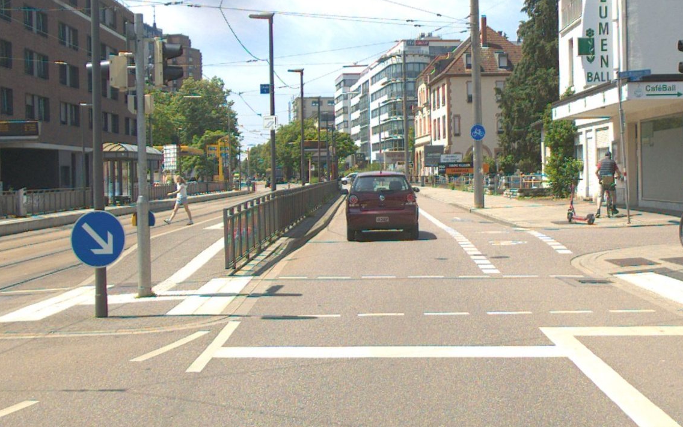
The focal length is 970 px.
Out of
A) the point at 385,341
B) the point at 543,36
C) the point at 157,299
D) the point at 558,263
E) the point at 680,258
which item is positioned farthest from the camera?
the point at 543,36

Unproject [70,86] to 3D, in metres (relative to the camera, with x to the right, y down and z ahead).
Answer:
(-21.44, -9.59, 78.16)

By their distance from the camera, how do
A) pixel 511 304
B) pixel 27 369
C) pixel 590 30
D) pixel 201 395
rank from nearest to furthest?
pixel 201 395 < pixel 27 369 < pixel 511 304 < pixel 590 30

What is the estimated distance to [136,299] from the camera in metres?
12.4

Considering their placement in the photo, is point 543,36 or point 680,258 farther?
point 543,36

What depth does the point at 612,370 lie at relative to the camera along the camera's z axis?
7528 mm

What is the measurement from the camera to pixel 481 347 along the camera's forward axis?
8630mm

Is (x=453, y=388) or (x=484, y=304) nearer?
(x=453, y=388)

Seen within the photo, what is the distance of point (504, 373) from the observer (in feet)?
24.5

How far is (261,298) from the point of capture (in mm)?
12034

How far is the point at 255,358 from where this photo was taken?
8.27 metres

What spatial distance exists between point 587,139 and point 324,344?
106 ft

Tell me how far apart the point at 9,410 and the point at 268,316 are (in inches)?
167

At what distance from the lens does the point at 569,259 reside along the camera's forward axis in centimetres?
1668

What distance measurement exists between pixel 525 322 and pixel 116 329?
420cm

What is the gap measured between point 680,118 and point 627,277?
813 inches

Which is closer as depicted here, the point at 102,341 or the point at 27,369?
the point at 27,369

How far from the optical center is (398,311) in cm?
1084

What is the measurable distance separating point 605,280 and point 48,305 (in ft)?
24.8

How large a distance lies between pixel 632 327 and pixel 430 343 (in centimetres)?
221

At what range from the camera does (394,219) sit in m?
20.6

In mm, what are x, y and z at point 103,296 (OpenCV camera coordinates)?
(-3144, 1046, 13102)

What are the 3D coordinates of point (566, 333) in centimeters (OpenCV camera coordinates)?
(216, 110, 928)
